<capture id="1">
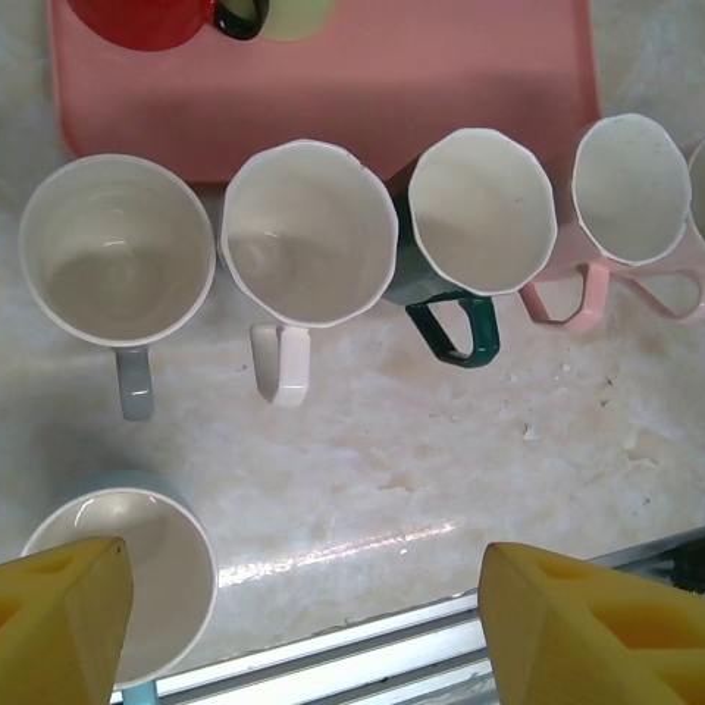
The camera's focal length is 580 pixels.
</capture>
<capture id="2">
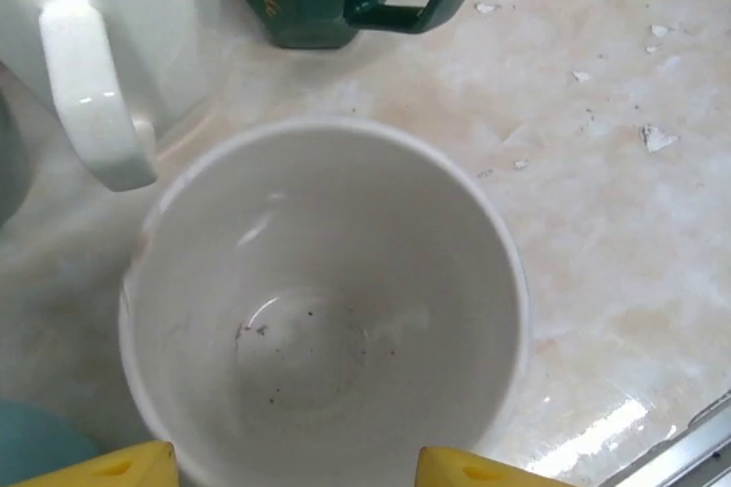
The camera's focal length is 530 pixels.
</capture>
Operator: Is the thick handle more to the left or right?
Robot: Left
